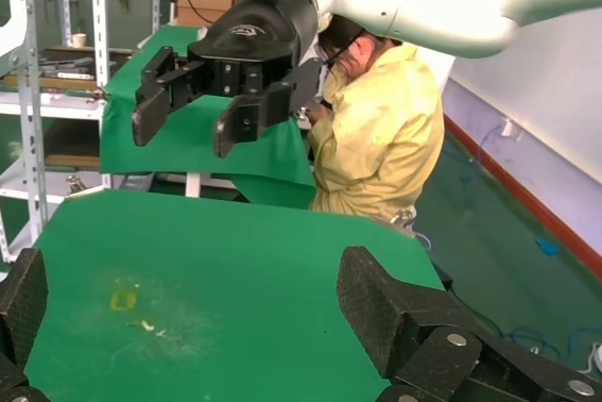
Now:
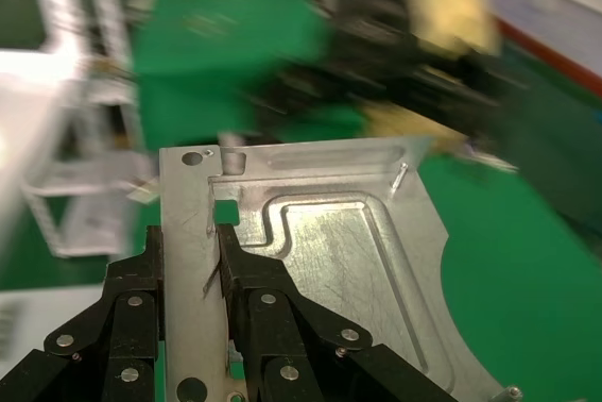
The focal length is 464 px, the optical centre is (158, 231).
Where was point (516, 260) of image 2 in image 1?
[294, 343]
